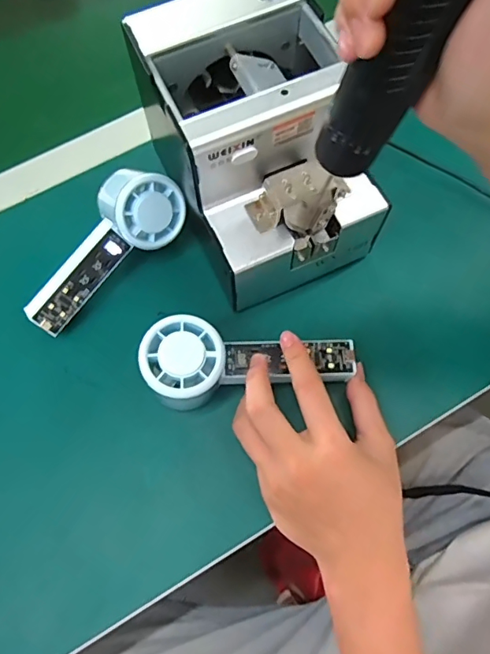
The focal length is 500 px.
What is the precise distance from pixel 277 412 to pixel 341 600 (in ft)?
0.42

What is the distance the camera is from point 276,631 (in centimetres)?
51.5

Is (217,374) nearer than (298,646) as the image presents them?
Yes

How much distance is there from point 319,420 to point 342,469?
0.107 feet

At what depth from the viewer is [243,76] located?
329mm

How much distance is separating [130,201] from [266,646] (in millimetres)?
440

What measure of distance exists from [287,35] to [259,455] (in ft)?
0.96

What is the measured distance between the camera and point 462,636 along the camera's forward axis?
1.380 ft

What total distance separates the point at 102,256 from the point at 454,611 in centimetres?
40.5

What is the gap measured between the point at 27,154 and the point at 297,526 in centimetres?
88.2

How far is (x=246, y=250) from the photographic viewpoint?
345 mm

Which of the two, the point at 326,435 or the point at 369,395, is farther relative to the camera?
the point at 369,395

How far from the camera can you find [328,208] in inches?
13.55

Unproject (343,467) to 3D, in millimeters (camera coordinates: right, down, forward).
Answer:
(61, 87, 318)

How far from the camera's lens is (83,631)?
332 millimetres

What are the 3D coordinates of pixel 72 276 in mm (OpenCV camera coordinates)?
(-134, -40, 384)

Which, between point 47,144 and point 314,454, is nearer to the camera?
point 314,454

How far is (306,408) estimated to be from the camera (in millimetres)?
331

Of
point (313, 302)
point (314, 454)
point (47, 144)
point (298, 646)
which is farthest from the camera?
point (47, 144)

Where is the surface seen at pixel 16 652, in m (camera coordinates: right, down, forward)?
(-0.148, 0.210, 0.333)

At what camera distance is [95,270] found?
390 mm

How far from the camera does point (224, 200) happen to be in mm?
353

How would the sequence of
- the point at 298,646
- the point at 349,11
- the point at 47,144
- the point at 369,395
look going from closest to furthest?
the point at 349,11 < the point at 369,395 < the point at 298,646 < the point at 47,144
